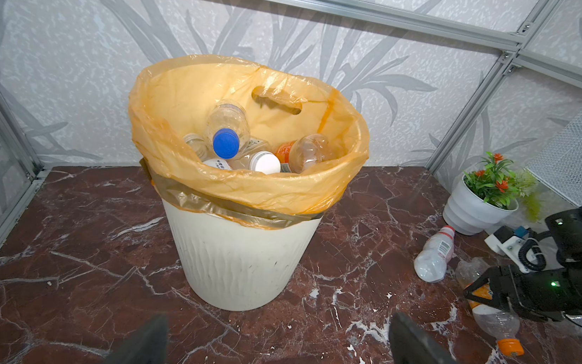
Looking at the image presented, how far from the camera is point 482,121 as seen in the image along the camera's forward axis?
77.1cm

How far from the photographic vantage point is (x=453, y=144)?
84.9 centimetres

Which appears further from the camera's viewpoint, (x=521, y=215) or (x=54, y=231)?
(x=521, y=215)

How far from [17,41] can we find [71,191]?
27.1 centimetres

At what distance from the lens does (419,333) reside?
0.080 metres

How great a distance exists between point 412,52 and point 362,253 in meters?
0.492

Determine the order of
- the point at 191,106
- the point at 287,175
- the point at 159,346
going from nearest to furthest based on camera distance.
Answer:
the point at 159,346 → the point at 287,175 → the point at 191,106

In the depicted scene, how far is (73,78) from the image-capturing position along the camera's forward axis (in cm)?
46.8

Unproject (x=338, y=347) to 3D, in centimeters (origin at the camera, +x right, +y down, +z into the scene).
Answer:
(7.7, 26.0, 39.2)

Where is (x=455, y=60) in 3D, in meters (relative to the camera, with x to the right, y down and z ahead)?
(0.442, -0.307, 0.685)

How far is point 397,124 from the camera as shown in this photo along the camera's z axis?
30.60 inches

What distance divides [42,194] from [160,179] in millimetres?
470

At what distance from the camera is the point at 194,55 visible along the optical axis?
33.0 centimetres

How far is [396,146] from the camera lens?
832mm

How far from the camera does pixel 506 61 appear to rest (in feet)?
2.271

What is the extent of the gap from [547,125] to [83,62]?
1071mm

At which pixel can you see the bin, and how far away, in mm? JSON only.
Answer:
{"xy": [240, 260], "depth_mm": 282}

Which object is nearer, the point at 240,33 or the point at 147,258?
the point at 147,258
